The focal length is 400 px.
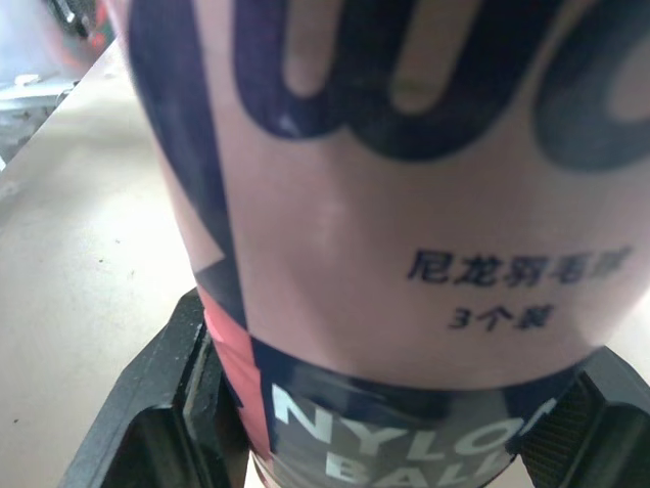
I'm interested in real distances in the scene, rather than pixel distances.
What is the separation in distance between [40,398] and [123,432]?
102 mm

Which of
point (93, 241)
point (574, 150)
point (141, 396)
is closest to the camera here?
point (574, 150)

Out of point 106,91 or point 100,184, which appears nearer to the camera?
point 100,184

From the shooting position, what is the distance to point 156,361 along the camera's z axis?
62 millimetres

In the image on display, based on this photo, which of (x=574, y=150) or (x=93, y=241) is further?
(x=93, y=241)

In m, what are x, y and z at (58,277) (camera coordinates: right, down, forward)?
(-0.113, 0.014, 0.169)

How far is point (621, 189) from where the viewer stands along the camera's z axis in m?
0.04

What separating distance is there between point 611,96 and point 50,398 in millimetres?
161

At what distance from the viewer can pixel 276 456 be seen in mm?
65

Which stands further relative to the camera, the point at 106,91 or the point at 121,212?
the point at 106,91

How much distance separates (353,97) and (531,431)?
5.8 cm

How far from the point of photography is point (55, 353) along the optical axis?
14.1 cm

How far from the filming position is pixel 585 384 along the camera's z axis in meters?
0.06

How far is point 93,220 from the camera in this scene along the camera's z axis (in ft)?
0.65

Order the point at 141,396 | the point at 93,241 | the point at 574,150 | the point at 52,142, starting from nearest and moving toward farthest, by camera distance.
the point at 574,150, the point at 141,396, the point at 93,241, the point at 52,142

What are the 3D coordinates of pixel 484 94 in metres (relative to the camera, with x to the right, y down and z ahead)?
(0.013, -0.012, 0.033)

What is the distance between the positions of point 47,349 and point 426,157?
6.28 inches

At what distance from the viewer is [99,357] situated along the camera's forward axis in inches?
5.51

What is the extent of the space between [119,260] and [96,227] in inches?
1.22

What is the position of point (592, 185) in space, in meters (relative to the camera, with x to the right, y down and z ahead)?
(0.025, -0.005, 0.037)

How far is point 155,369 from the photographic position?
2.40 inches

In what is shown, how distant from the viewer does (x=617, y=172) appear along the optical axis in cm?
3.7

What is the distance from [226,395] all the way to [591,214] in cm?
5.5
